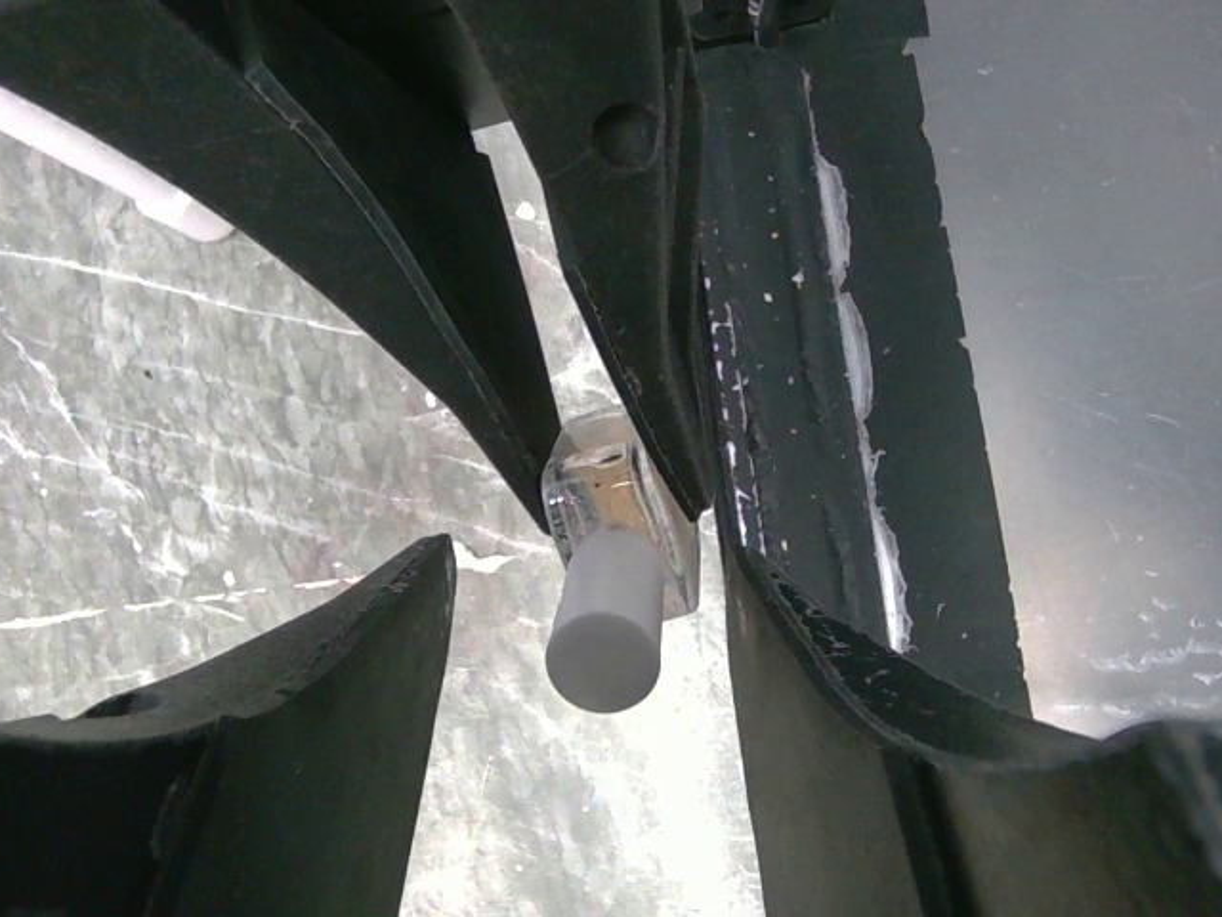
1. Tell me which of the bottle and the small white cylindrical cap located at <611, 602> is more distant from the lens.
The bottle.
